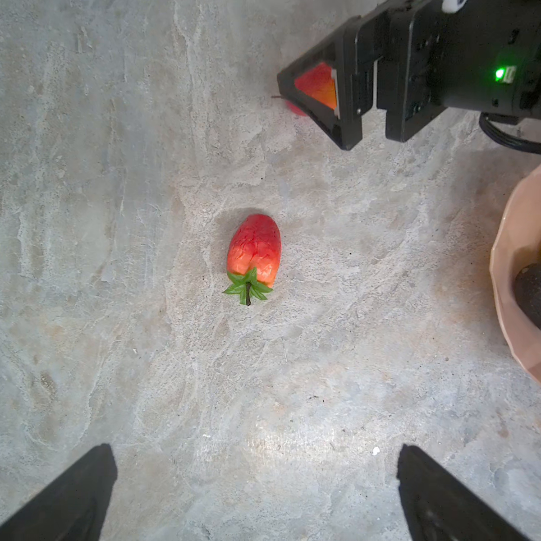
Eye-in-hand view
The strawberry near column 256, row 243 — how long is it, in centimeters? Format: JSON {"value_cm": 8.2}
